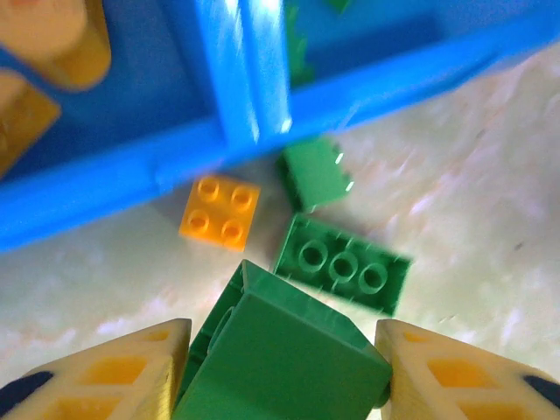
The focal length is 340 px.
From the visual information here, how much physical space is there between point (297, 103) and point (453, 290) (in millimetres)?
143

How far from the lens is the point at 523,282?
204mm

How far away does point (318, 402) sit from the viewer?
0.237 ft

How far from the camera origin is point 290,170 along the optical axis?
158 millimetres

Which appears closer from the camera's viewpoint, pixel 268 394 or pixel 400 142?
pixel 268 394

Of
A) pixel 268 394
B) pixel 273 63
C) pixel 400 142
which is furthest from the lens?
pixel 400 142

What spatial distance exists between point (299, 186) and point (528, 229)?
153mm

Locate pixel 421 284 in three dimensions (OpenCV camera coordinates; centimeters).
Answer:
(8.0, 4.3, 19.4)

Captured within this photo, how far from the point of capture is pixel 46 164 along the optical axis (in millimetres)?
168

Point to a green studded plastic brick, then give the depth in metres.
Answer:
[272, 332], 0.070 metres

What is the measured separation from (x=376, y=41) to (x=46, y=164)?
0.19 metres

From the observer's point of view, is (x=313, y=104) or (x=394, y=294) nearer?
(x=313, y=104)

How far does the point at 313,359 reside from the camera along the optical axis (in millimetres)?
71

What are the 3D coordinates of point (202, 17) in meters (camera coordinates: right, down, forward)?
(-0.020, -0.050, 0.088)

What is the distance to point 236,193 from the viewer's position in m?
0.16

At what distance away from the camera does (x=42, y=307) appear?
0.17m

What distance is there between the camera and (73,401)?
5.8 cm

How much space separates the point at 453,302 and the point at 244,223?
130mm
